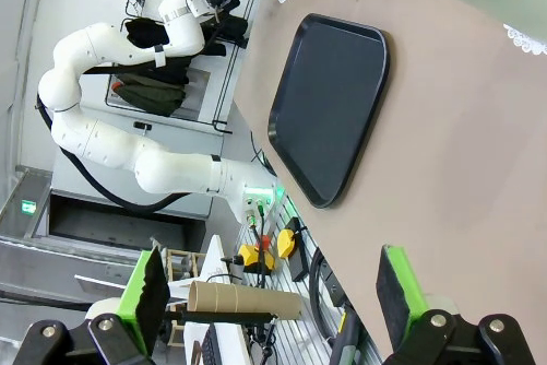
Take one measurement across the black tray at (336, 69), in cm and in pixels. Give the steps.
True size ≈ 26.5 cm
Opposite edges: (299, 183), (352, 23)
Size in the image = √((352 - 299)² + (183 - 23)²) = 169 px
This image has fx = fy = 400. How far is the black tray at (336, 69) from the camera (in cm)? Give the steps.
Distance from the camera = focal length · true size / size in the image = 400 · 26.5 / 169 = 62.7 cm
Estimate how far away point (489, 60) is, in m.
0.320
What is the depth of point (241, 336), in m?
0.986
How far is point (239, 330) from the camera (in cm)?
100.2
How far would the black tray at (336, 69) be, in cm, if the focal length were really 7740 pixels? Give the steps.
Distance from the camera = focal length · true size / size in the image = 7740 · 26.5 / 169 = 1213.7 cm
